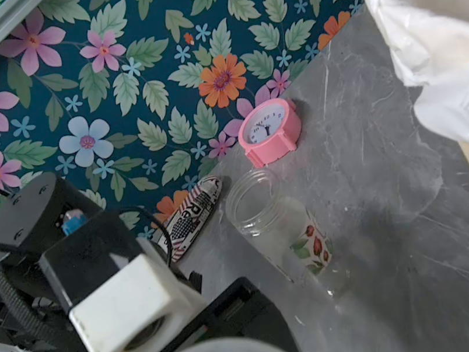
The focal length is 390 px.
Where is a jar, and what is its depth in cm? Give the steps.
Pixel: (273, 219)
Opposite edges: (266, 257), (311, 213)
Apparent size = sqrt((311 - 266)^2 + (257 - 213)^2) = 63 px
True size: about 6.0 cm
Distance from the camera = focal length * true size / apparent size = 390 * 6.0 / 63 = 37.1 cm
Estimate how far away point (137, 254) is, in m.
0.148
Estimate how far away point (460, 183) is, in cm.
44.6
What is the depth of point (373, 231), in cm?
47.5
